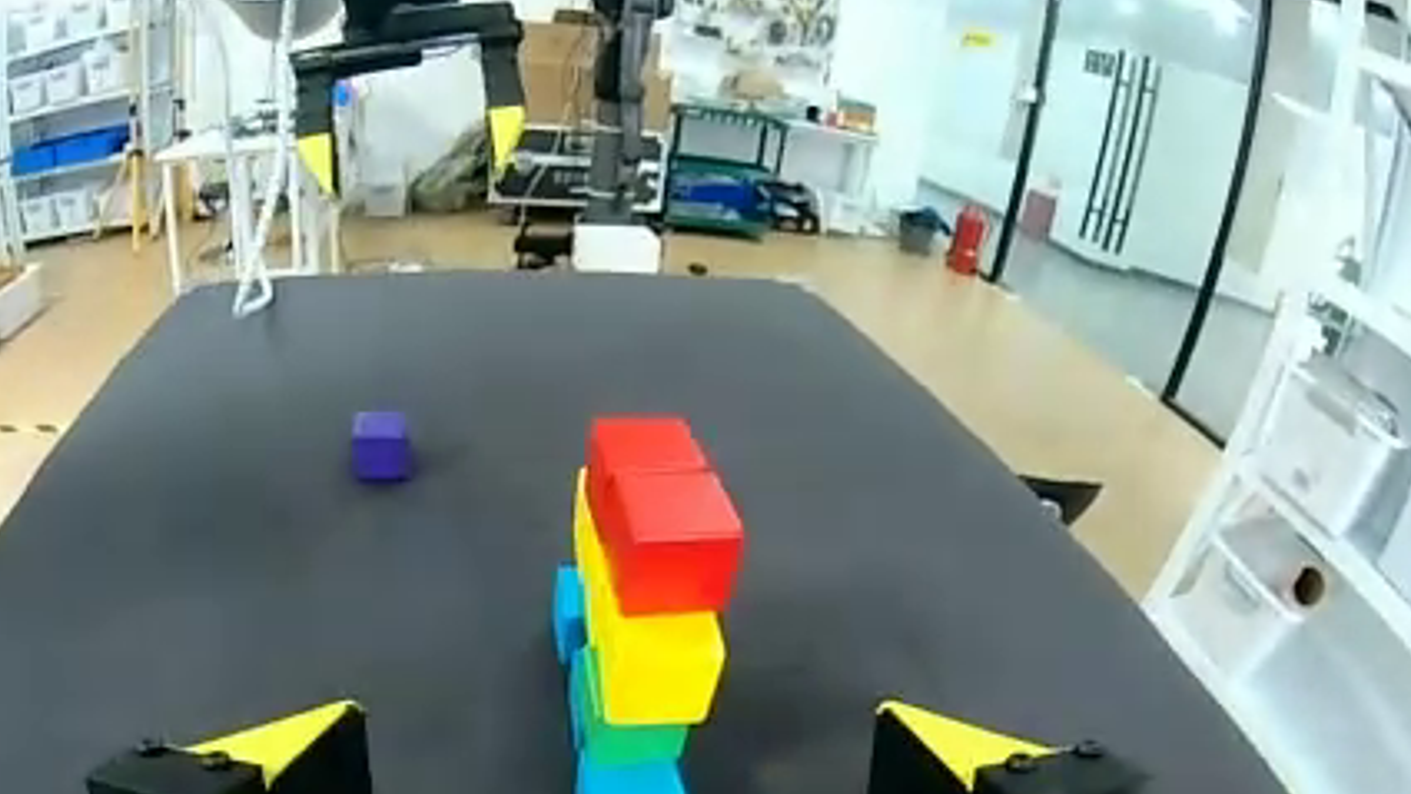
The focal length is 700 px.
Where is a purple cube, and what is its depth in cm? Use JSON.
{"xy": [376, 433], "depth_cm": 36.4}
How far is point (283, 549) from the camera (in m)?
0.318
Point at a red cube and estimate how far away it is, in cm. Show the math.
Location: (665, 523)
Edges: (667, 473), (667, 612)
Apparent size = 612 − 473 = 139 px
Actual size ≈ 3.9 cm
Depth = focal length × actual size / apparent size = 700 × 3.9 / 139 = 19.6 cm
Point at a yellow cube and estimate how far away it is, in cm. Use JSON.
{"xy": [659, 659], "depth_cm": 18.2}
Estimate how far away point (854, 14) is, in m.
3.916
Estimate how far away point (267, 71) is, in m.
3.219
